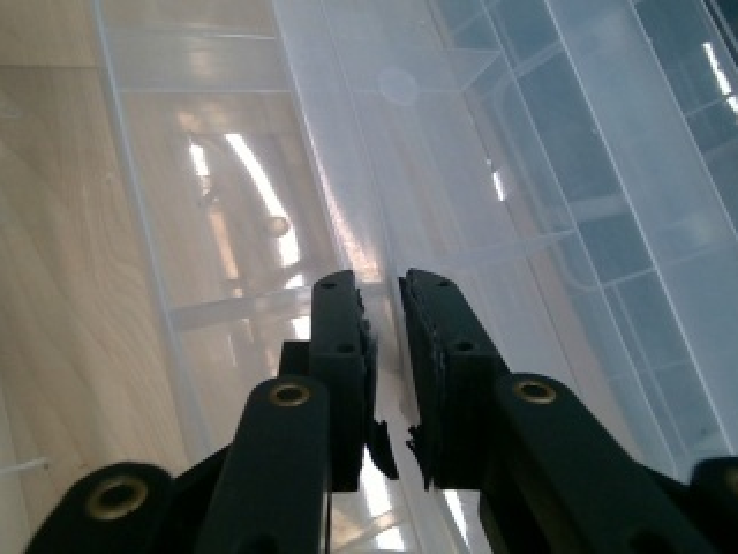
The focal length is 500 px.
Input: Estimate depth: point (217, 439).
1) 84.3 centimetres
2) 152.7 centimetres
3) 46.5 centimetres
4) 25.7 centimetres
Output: 4)
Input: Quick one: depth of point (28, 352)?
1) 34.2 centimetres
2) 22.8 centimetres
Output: 2)
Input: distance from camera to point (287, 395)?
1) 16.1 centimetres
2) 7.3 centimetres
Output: 2)
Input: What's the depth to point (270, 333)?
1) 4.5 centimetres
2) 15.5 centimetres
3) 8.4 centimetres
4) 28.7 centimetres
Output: 4)
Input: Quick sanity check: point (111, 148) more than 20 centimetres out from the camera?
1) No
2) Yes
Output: 2)
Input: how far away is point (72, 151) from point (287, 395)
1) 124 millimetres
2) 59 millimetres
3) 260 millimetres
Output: 3)
